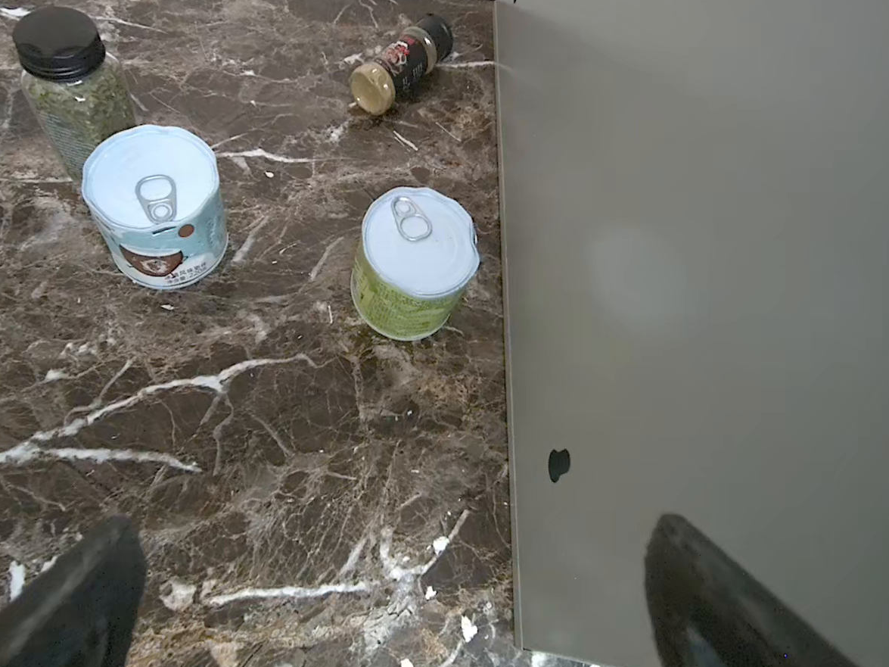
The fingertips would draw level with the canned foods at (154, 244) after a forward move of 8.1 inches.
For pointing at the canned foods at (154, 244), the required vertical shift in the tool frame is down.
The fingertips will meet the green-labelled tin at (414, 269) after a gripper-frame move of 0.7 inches to the right, 2.0 inches down and 8.1 inches forward.
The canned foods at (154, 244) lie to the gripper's left.
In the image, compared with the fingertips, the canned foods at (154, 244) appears higher.
